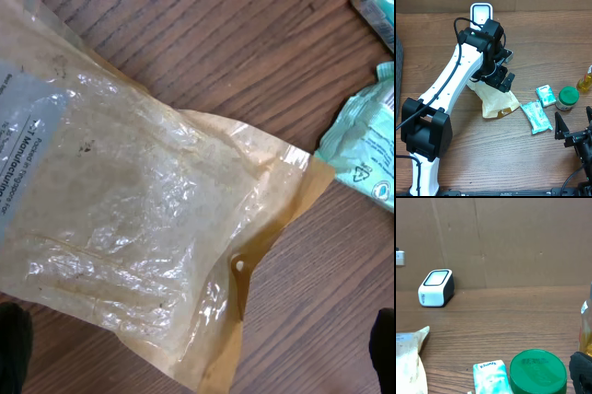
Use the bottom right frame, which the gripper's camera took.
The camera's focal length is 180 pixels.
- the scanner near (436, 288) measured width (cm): 12
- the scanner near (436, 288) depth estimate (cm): 55
